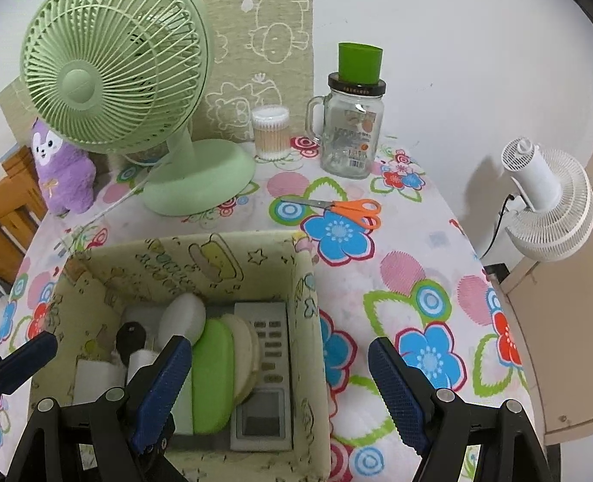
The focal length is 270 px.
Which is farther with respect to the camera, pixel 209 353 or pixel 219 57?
pixel 219 57

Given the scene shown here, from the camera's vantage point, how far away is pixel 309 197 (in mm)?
345

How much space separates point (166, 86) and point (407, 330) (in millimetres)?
304

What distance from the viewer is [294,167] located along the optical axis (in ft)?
1.27

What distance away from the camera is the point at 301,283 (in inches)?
6.00

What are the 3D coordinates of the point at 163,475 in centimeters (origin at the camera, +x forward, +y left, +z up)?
(5.2, 4.2, -7.5)

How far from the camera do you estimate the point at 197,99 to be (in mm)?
205

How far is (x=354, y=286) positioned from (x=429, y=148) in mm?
434

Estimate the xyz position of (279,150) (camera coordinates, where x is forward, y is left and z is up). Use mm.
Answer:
(394, 25, 141)

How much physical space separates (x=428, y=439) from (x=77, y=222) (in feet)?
1.65

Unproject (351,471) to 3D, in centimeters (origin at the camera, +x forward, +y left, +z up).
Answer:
(14.7, -4.8, -17.9)

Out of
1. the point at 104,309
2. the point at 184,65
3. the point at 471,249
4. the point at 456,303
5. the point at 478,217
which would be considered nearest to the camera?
the point at 184,65

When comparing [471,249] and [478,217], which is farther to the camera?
[478,217]

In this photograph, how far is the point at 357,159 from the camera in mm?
340

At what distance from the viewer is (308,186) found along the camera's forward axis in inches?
14.13

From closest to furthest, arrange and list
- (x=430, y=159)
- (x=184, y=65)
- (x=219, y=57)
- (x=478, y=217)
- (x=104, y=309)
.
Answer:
(x=184, y=65) < (x=104, y=309) < (x=219, y=57) < (x=430, y=159) < (x=478, y=217)

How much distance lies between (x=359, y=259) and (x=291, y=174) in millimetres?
167

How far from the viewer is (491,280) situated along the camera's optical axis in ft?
3.57

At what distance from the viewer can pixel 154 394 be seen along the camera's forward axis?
0.07m

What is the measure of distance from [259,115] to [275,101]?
74 mm

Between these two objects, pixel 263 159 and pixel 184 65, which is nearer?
pixel 184 65

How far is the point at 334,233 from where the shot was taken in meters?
0.30

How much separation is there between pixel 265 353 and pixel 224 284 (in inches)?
2.46
